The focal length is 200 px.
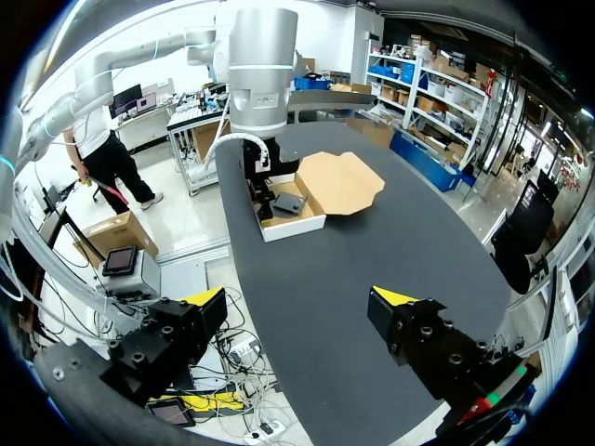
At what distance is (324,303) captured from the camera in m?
0.34

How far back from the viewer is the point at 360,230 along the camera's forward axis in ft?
1.50

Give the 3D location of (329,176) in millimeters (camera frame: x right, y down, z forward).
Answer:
(80, -129, 514)

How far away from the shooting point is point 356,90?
209.0cm

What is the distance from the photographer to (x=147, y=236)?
1.08 metres

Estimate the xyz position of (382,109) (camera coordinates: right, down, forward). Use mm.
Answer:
(1575, -2179, 3021)

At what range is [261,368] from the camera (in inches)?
30.26

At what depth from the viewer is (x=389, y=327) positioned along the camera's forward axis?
0.08 metres

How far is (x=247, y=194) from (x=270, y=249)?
0.646 feet

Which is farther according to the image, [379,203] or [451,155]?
[451,155]

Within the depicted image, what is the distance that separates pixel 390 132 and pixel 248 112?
2345mm

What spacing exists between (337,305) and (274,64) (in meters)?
0.41

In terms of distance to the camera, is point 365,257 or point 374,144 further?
point 374,144

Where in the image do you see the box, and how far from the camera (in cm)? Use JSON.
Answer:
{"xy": [289, 223], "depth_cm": 41.7}

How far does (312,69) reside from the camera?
2.79 meters

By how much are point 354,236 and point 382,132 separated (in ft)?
6.91

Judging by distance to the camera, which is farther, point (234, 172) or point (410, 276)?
point (234, 172)

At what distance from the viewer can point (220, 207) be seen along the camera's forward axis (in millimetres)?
1550
